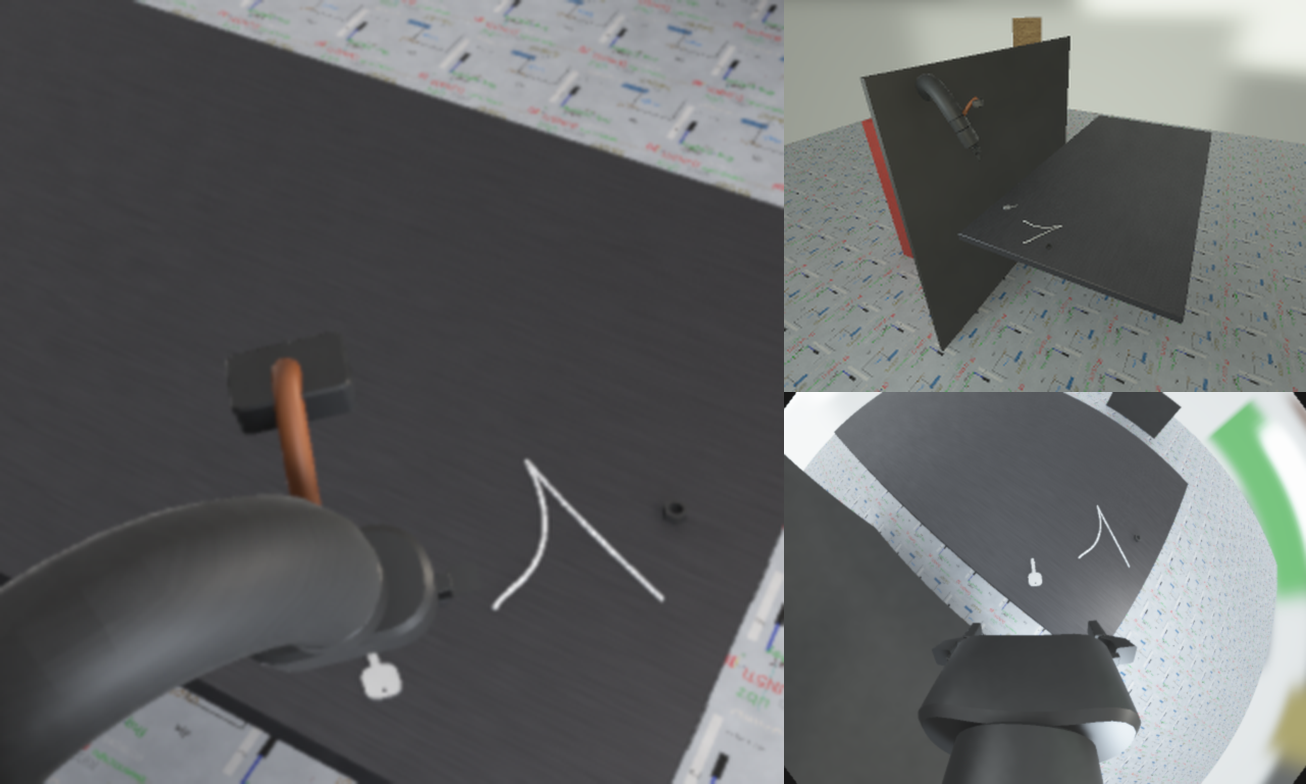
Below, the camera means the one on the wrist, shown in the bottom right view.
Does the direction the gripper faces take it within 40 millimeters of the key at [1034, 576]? Yes.
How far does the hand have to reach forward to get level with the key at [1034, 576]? 249 millimeters.
